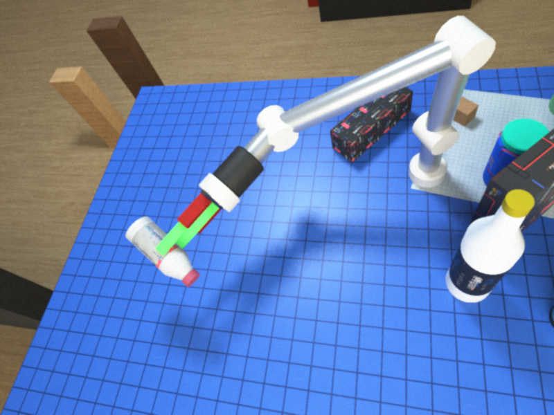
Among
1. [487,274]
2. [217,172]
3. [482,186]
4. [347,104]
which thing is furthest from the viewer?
[482,186]

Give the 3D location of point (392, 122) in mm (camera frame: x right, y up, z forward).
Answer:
(268, 198, 904)

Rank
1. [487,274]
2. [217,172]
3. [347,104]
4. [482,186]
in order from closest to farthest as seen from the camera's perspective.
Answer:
[487,274] → [347,104] → [217,172] → [482,186]

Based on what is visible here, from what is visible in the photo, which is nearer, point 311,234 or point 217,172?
point 217,172

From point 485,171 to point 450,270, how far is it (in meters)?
0.241

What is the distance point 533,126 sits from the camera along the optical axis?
2.228ft

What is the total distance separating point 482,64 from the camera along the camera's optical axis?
0.570 metres

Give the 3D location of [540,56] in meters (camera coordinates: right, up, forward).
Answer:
(1.288, 0.739, 1.911)

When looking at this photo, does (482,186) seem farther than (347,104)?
Yes

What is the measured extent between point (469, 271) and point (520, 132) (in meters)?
0.274

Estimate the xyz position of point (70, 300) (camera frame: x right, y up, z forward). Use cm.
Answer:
(-46.4, -20.9, 87.8)

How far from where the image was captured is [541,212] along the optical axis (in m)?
0.719

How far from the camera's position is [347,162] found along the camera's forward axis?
89.9cm

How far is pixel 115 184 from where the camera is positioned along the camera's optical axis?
102.0 centimetres

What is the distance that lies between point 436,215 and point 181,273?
51.1 centimetres

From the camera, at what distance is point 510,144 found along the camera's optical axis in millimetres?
673

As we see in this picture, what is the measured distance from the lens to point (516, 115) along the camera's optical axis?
86.5 cm

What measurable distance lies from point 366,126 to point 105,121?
1.601m

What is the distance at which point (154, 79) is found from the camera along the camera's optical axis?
1.643m

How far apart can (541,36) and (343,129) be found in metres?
1.762

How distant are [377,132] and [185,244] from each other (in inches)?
19.32

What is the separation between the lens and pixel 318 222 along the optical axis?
0.841m

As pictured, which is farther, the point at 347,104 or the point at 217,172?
the point at 217,172
